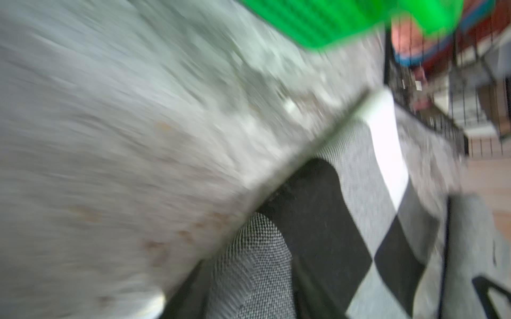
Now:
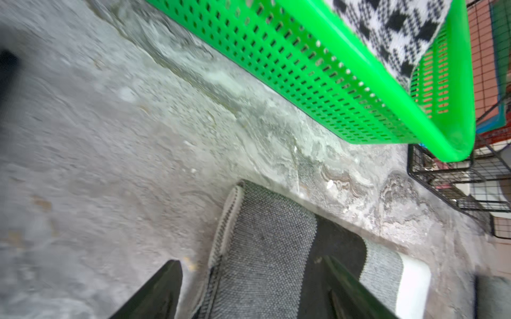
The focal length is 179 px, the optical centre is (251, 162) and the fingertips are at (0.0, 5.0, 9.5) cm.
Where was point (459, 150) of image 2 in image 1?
[448, 10]
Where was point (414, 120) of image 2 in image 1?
out of view
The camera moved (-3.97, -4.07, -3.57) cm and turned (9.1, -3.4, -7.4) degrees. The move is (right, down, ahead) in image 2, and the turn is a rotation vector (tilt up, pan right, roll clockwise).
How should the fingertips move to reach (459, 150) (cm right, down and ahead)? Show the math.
Match in image 1: (448, 10)
Lens distortion: small, but non-square pixels can throw off triangulation
Depth ≈ 14.9 cm
Right of the camera = (x - centre x) · depth / focal length = (459 - 251) · 14.9 / 179 = 17.3 cm
Down from the camera = (y - centre y) · depth / focal length = (150 - 162) · 14.9 / 179 = -1.0 cm
Offset = (right, down, depth) - fingertips = (17.3, -1.0, 14.9) - (0.0, 5.0, 9.5) = (17.3, -6.0, 5.4) cm
Between the fingers? no
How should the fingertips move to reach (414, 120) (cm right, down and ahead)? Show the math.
Match in image 1: out of view, so can't triangulate
Depth ≈ 12.0 cm
Right of the camera = (x - centre x) · depth / focal length = (414 - 251) · 12.0 / 179 = 10.9 cm
Down from the camera = (y - centre y) · depth / focal length = (120 - 162) · 12.0 / 179 = -2.8 cm
Offset = (right, down, depth) - fingertips = (10.9, -2.8, 12.0) - (0.0, 5.0, 9.5) = (10.9, -7.8, 2.5) cm
Between the fingers? no
